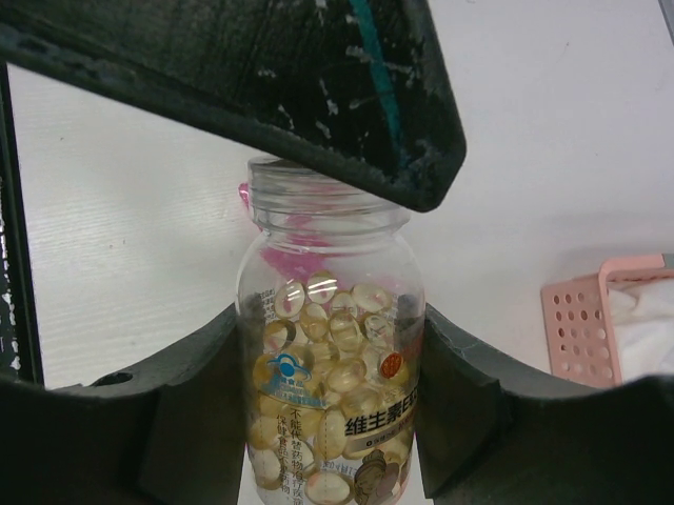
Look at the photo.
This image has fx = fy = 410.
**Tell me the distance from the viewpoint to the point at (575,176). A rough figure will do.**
Roughly 17 inches.

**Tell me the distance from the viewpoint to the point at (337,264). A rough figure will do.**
Roughly 3 inches.

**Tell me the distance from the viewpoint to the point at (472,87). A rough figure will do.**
Roughly 17 inches.

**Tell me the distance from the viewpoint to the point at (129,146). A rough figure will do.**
Roughly 14 inches.

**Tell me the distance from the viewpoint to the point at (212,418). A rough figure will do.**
Roughly 3 inches.

